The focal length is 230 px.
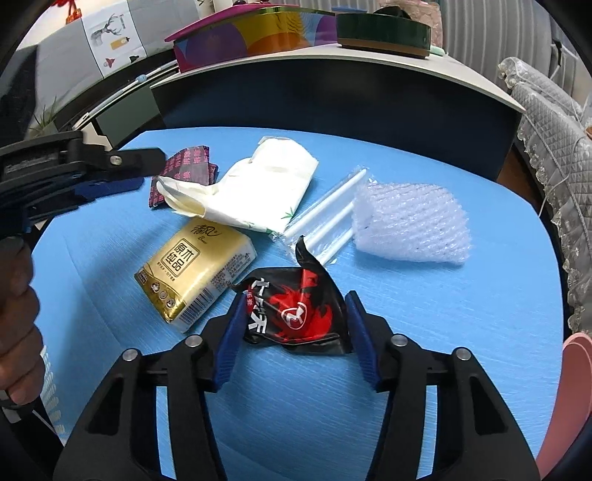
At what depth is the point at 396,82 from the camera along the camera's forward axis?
0.543 feet

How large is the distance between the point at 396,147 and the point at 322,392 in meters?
0.243

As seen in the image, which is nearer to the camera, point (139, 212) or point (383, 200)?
point (383, 200)

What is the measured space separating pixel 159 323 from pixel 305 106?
10.45 inches

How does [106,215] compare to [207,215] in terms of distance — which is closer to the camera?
[207,215]

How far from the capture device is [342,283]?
138 millimetres

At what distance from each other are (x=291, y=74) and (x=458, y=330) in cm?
28.8

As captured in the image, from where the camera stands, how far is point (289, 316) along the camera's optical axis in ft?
0.365

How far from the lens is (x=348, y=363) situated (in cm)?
10.9

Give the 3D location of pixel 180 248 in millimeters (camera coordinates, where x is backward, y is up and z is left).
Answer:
(-134, -3, 75)

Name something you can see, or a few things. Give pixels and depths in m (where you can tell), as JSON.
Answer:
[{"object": "cream wrapper", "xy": [259, 192], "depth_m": 0.174}, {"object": "dark counter", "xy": [333, 96], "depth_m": 0.210}, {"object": "white foam net", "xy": [411, 226]}, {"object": "pink round container", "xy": [577, 370]}, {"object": "blue table", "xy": [444, 333], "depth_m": 0.109}]

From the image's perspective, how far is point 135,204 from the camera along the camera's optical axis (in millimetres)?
222

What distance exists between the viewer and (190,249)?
5.23 inches

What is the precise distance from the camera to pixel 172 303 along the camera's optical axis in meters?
0.112

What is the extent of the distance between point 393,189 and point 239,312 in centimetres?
11.1

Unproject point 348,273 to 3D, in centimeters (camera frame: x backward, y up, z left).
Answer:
(-14.2, -2.0, -3.4)

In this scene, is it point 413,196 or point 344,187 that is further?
point 344,187

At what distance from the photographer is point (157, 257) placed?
13.2 centimetres
